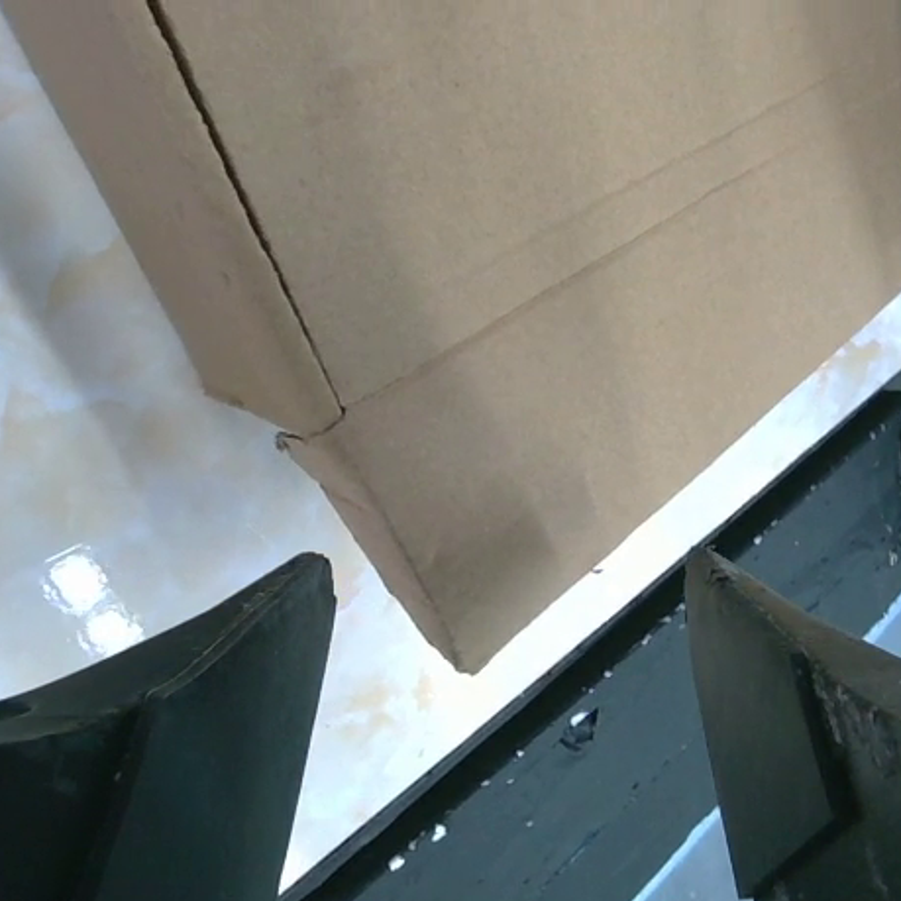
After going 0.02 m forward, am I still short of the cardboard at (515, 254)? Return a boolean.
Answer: true
